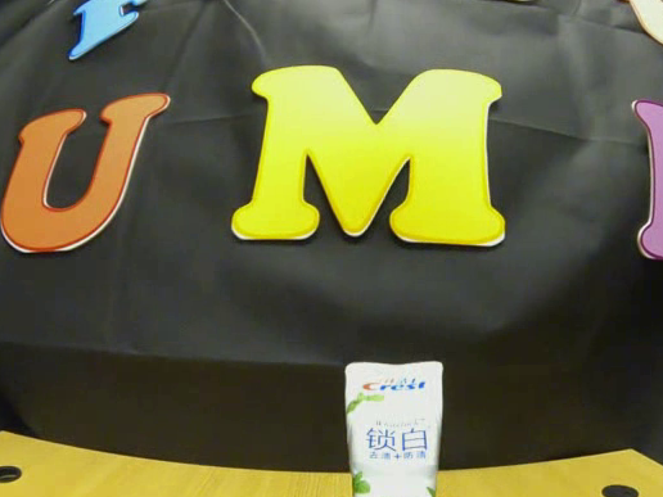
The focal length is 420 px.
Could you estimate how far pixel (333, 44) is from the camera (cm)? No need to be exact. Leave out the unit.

55

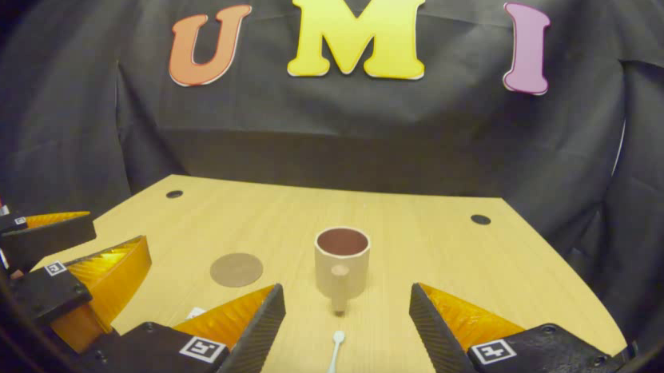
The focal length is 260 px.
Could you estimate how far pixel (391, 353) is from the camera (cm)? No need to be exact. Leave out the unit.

26

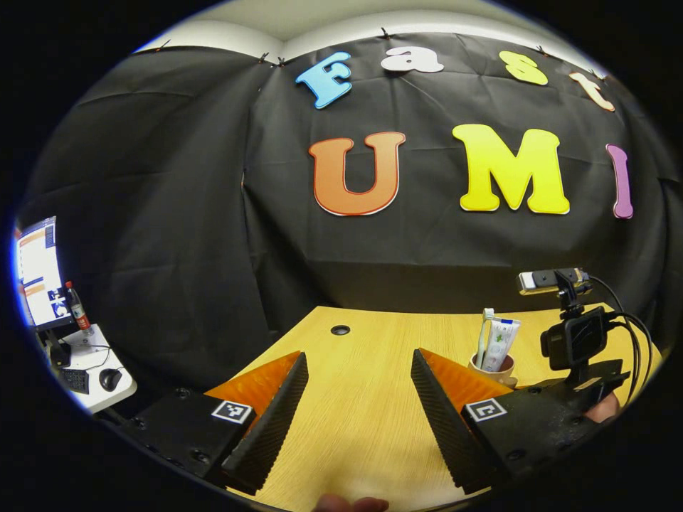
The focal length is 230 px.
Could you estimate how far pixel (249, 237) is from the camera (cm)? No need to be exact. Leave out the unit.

67

